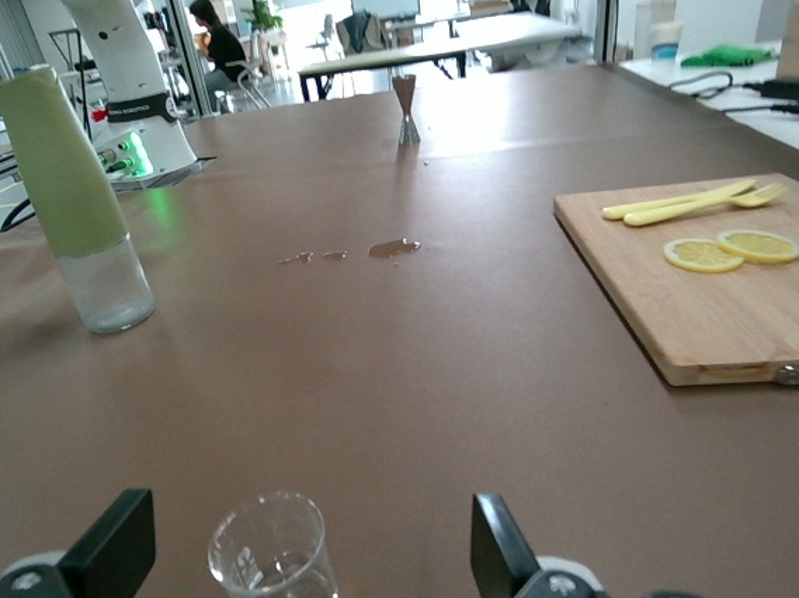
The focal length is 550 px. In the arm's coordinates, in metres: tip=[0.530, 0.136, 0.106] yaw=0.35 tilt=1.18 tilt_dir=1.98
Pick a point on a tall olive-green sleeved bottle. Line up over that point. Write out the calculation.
Tall olive-green sleeved bottle: pixel (66, 184)
Going straight down, the gripper lands: below the picture
Error right in the picture ≈ -0.228 m
Error up in the picture ≈ 0.346 m
Picture right, in the arm's axes = (cos(yaw), sin(yaw)) = (cos(0.35), sin(0.35)) = (0.939, 0.343)
Picture up, in the arm's axes = (-sin(yaw), cos(yaw)) = (-0.343, 0.939)
Move = error right × picture right + error up × picture up = -0.228 × (0.939, 0.343) + 0.346 × (-0.343, 0.939) = (-0.333, 0.247) m
New position = tip + move = (0.530, 0.136) + (-0.333, 0.247) = (0.197, 0.383) m
Distance to move = √((-0.333)² + 0.247²) = 0.415 m
Lined up already (within 0.02 m)? 0.415 ≥ 0.02, so no
